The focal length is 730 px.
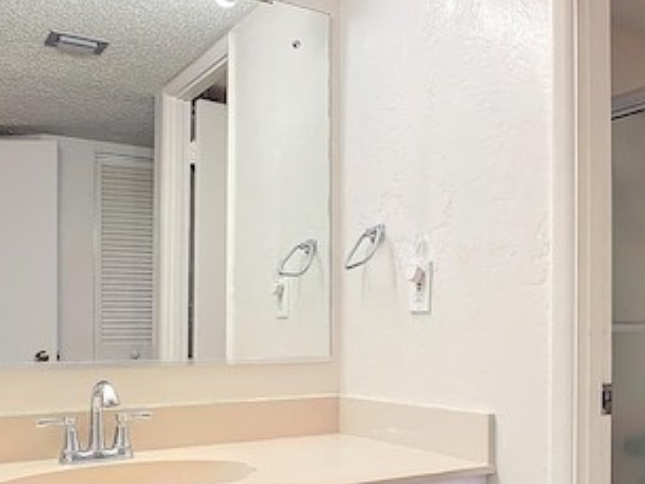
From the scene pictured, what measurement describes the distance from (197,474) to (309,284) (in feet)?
2.05

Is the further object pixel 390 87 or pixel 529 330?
pixel 390 87

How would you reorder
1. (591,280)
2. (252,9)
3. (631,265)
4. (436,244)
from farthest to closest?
(631,265)
(252,9)
(436,244)
(591,280)

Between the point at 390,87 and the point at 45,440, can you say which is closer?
the point at 45,440

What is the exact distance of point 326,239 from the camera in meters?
2.02

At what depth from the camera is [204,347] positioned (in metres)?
1.81

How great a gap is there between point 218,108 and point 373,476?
1.05 m

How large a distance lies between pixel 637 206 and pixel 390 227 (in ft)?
4.16

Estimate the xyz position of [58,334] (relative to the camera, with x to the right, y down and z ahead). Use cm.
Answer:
(-59, 21, 165)

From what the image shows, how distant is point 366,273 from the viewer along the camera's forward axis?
6.29 ft

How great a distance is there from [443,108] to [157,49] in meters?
0.72

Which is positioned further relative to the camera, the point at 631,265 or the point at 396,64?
the point at 631,265

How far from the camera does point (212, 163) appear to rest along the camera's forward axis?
1.92 m

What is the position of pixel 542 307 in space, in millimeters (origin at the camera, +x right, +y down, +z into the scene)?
(425, 129, 1394)

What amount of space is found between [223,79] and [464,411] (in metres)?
1.05

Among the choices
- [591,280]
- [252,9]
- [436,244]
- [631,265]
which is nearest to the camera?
[591,280]

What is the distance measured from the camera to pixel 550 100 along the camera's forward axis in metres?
1.41

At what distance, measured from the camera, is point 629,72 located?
2847 mm

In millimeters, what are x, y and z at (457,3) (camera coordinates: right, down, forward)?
(301, -521, 1679)

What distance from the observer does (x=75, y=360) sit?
165 centimetres

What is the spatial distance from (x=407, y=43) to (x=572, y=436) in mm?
1019

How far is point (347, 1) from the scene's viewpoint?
6.85 ft

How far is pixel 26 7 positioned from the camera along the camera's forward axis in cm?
172
